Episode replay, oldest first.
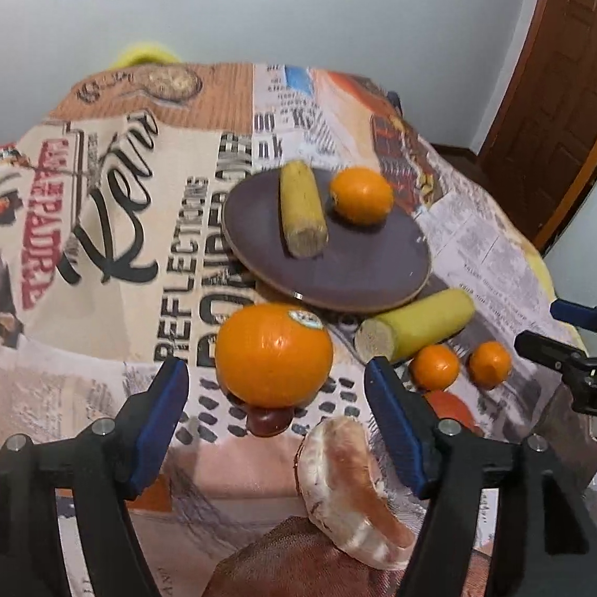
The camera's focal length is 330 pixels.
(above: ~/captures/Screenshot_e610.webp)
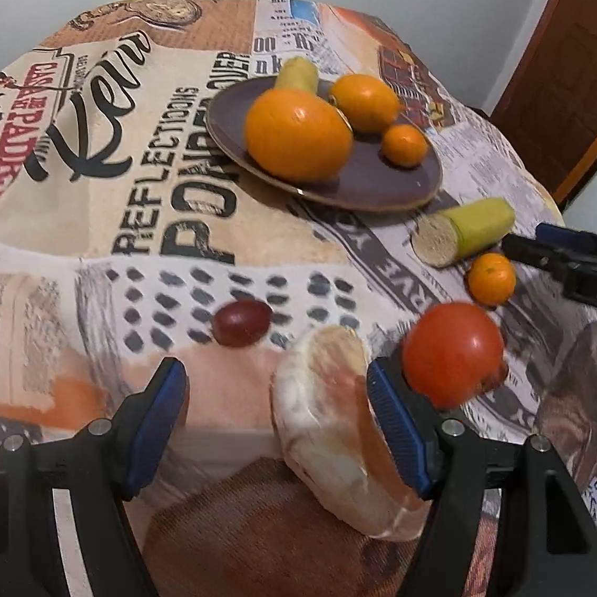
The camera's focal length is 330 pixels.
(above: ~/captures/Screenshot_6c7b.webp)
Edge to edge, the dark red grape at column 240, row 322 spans 2.9 centimeters.
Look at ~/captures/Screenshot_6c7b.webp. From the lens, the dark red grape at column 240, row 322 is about 14.1 centimeters away.
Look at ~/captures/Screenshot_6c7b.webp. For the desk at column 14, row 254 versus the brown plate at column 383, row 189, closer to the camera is the desk.
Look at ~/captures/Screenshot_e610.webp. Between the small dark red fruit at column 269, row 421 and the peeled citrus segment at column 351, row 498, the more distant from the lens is the small dark red fruit.
